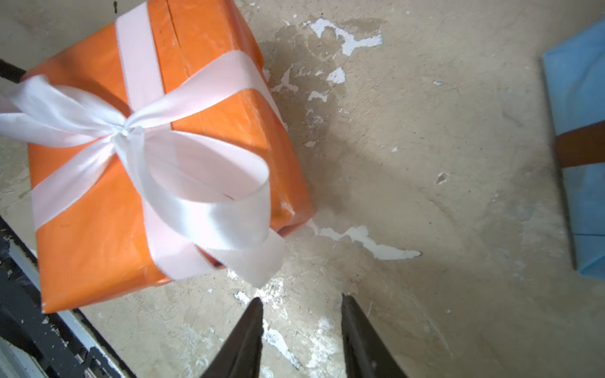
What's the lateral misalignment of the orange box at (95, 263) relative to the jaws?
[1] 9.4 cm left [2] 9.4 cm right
1
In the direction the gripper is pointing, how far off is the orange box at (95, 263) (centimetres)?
0.9 cm
